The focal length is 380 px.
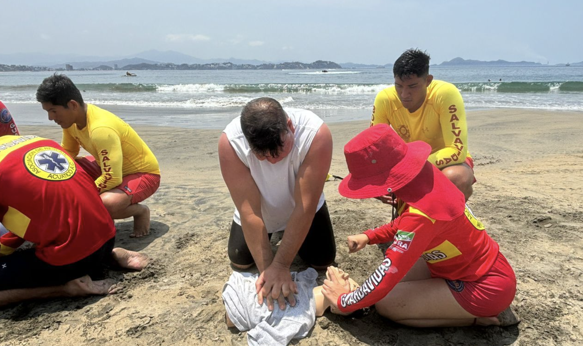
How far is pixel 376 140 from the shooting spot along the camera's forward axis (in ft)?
5.98

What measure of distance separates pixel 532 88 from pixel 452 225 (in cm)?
2251

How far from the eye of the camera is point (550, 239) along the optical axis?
317cm

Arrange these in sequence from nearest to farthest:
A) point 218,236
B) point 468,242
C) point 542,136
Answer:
point 468,242 < point 218,236 < point 542,136

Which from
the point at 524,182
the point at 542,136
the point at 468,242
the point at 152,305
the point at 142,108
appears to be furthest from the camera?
the point at 142,108

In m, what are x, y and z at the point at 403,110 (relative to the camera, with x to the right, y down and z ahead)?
(1.01, -0.56, 3.44)

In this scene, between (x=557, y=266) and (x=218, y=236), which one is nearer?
(x=557, y=266)

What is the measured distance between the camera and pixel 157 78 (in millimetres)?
41594

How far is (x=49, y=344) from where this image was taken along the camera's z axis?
7.14 ft

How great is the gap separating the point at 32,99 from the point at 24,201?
64.3ft

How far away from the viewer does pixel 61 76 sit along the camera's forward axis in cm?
328

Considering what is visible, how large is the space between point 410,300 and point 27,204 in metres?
2.32

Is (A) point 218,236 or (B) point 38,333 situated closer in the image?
(B) point 38,333

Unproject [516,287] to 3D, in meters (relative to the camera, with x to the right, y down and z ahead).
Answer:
(1.45, 0.74, 2.46)

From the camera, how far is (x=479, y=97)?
54.9 feet

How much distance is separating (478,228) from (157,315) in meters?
1.98

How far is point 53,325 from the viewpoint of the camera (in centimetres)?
233

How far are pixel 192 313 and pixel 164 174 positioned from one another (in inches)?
143

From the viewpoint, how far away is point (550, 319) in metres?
2.23

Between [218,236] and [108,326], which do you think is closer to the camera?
[108,326]

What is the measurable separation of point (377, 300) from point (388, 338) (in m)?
0.34

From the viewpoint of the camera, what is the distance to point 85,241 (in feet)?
8.20

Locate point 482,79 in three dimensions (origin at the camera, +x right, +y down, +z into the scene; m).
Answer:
(15.38, -7.53, 30.83)
